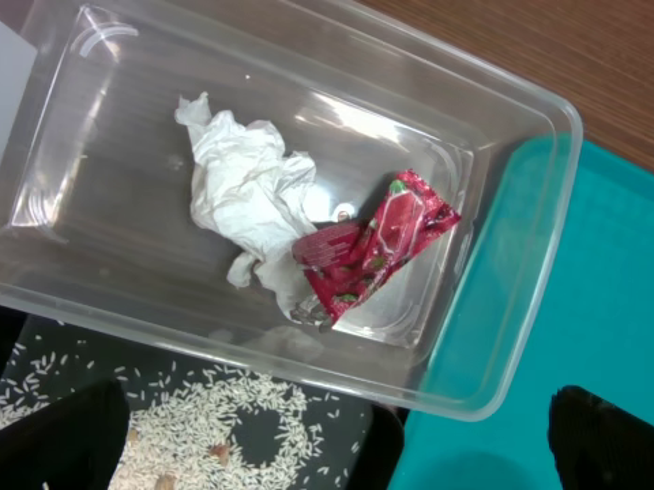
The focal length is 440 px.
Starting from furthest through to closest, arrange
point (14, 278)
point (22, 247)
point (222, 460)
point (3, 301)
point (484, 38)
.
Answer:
point (484, 38) > point (222, 460) > point (22, 247) > point (14, 278) > point (3, 301)

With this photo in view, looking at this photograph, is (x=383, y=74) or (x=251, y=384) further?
(x=251, y=384)

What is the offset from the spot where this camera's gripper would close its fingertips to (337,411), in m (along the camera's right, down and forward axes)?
(0.006, 0.090, 0.233)

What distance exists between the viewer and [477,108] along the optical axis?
0.282 meters

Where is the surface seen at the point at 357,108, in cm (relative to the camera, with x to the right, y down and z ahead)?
(2.2, -9.8, 31.8)

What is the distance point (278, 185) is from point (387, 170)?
0.089 metres

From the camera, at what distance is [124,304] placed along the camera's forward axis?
29.2 centimetres

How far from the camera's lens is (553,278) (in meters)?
0.356

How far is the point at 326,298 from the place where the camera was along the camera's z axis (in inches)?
9.81

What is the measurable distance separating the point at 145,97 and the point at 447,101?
0.657ft

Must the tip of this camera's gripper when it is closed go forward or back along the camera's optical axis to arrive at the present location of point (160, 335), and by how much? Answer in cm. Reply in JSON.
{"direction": "forward", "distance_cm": 11.7}

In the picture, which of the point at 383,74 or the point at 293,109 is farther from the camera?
the point at 293,109

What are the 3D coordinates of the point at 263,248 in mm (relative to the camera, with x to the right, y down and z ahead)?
(-38, 2, 272)

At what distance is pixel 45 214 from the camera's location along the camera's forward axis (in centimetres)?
28.9

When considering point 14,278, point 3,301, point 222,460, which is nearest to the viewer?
point 3,301

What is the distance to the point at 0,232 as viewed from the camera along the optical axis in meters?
0.283

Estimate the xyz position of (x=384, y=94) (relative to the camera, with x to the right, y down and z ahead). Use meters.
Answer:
(0.041, -0.107, 0.313)

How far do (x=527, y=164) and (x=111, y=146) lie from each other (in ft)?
0.956

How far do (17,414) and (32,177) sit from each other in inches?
6.05

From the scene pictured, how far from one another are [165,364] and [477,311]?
0.730 feet

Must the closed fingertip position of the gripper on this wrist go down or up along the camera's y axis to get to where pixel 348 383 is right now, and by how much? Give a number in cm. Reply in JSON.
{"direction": "down", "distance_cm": 3.7}

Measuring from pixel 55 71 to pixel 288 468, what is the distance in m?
0.311

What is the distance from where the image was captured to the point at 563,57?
0.354 m

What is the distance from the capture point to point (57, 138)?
0.287m

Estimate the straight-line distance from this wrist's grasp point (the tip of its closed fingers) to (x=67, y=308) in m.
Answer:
0.162

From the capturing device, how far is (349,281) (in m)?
0.266

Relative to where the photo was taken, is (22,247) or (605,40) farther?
(605,40)
